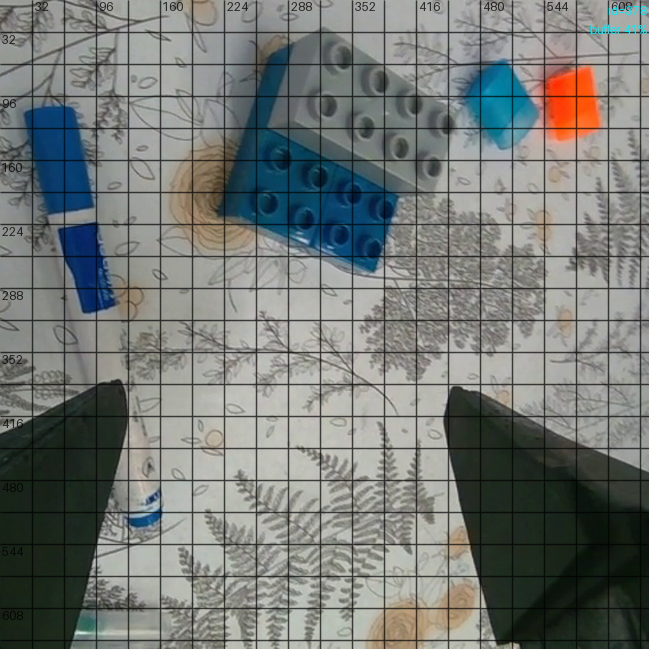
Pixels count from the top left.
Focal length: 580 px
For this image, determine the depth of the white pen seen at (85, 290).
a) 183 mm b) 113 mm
a) 183 mm
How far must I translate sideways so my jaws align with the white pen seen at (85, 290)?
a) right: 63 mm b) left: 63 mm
b) left: 63 mm
